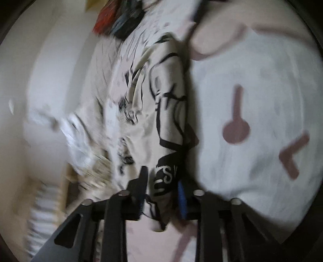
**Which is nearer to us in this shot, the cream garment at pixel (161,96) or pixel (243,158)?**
Pixel (243,158)

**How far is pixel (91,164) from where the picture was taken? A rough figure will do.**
42 centimetres

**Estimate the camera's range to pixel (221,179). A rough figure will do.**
7 centimetres

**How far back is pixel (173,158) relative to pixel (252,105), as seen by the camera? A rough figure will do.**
4 centimetres

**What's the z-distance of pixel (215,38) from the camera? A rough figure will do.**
8 centimetres

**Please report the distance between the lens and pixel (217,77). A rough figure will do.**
8 centimetres

